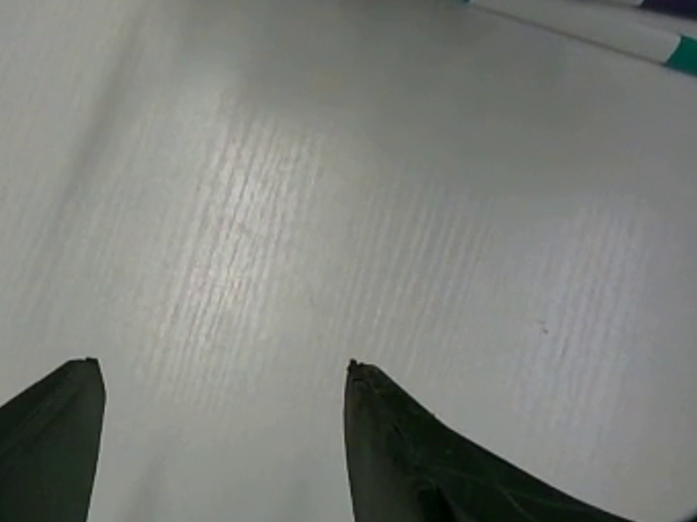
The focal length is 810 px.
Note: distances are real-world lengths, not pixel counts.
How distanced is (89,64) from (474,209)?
0.541 feet

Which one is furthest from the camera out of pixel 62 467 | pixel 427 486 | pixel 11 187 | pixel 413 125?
pixel 413 125

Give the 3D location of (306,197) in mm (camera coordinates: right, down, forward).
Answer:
(-17, -25, 318)

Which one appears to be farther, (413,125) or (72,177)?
(413,125)

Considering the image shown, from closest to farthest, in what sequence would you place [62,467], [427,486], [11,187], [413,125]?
[427,486] → [62,467] → [11,187] → [413,125]

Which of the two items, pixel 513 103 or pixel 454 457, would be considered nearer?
pixel 454 457

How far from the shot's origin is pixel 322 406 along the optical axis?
303 millimetres

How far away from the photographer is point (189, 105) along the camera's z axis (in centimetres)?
31.8

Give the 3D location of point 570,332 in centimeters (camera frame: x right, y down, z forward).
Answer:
(8.5, 2.8, 32.4)

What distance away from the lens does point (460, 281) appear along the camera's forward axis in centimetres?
32.1

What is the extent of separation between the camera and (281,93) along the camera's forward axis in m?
0.325

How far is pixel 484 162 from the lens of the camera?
33.3cm

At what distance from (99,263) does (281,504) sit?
11.4 centimetres

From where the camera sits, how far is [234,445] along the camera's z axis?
0.967ft

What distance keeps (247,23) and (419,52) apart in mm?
72

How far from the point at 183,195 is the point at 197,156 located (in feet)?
0.056

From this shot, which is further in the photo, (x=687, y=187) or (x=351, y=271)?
(x=687, y=187)

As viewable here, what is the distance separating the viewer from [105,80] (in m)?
0.315

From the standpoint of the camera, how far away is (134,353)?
0.295m

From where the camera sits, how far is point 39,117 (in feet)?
1.009

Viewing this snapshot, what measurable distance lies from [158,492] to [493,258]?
15.7 cm

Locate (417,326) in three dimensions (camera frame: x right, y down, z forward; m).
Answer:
(0.026, 0.025, 0.315)

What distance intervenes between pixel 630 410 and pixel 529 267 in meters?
0.067
